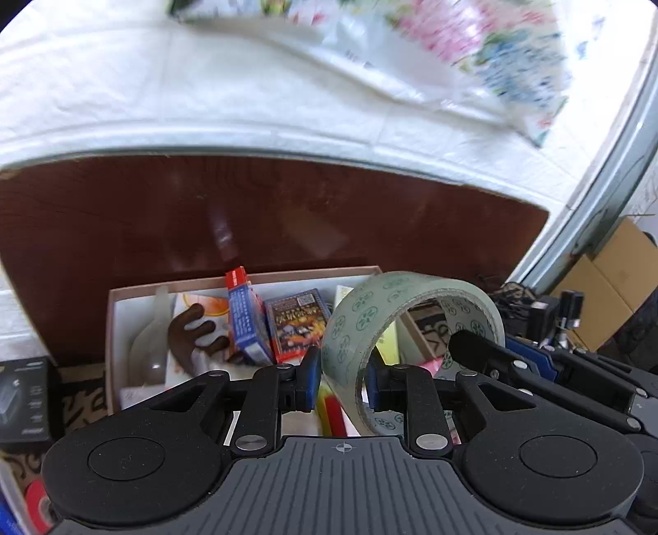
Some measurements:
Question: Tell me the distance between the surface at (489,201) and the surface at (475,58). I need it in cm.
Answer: Roughly 24.0 centimeters.

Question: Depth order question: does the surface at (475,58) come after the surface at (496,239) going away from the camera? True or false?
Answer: False

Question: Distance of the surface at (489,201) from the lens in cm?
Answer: 40.3 centimeters.

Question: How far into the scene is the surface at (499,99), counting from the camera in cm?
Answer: Depth: 26.4 centimeters.

